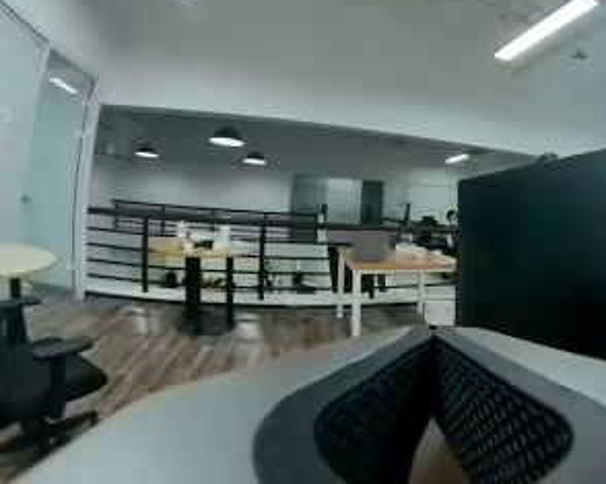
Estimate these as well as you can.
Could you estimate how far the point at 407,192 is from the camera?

It's about 4.52 m away.

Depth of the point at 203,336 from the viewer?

The camera is 2.90 m from the point at 203,336.

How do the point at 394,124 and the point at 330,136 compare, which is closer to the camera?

The nearer one is the point at 394,124.

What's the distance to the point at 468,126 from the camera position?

It's 3.37 m away.

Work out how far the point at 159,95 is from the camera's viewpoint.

Roughly 3.34 m from the viewpoint.

